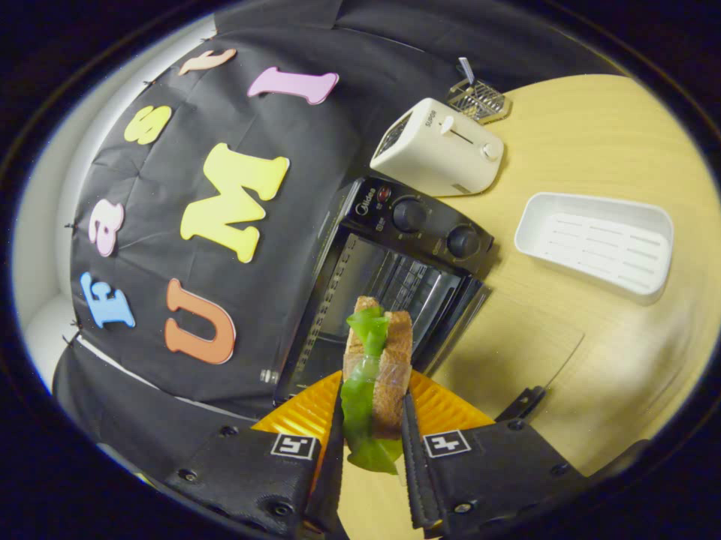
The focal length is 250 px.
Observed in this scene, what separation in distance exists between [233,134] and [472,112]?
0.651 metres

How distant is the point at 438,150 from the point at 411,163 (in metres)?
0.063

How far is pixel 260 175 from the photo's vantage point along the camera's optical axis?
58.6 centimetres

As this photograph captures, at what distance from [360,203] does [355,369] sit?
152 mm

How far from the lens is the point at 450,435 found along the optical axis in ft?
0.194

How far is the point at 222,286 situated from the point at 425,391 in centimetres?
71.1

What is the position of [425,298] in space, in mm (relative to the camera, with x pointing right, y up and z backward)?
(74, -37, -268)

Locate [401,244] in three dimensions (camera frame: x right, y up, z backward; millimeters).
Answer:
(39, 27, -225)

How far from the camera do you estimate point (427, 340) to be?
272mm

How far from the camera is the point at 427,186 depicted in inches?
17.06

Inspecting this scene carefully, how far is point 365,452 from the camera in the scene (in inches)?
3.29

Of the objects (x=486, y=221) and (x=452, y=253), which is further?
(x=486, y=221)

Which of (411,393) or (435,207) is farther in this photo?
(435,207)

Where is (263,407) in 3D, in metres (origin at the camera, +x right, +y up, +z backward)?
(-0.395, -0.628, -0.769)

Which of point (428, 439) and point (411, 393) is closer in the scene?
point (428, 439)

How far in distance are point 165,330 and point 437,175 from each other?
1.007 meters

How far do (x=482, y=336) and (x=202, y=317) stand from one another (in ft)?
2.611

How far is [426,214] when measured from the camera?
22.6cm

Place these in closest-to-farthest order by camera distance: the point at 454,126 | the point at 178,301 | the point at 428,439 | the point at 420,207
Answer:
the point at 428,439 < the point at 420,207 < the point at 454,126 < the point at 178,301

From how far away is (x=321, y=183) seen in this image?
604 mm

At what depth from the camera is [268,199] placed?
1.990 ft

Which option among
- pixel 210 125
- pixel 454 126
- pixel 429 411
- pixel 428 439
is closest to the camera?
pixel 428 439

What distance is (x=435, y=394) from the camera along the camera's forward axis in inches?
3.84
